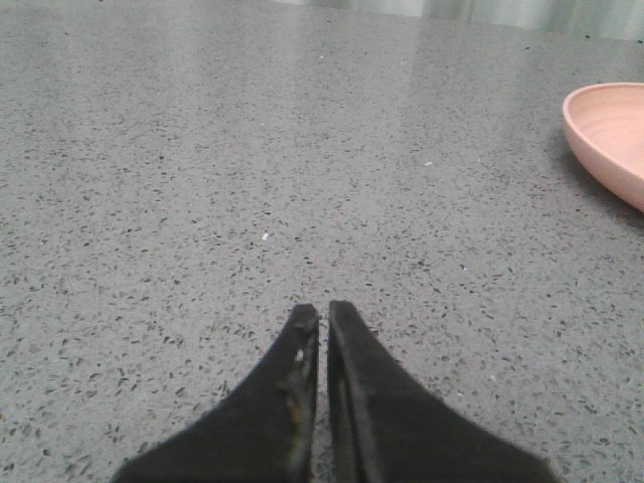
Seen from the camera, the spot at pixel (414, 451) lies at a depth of 5.8 cm.
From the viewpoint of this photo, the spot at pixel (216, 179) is 25.9 cm away.
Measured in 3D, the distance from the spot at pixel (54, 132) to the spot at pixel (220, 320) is 18.1 cm.
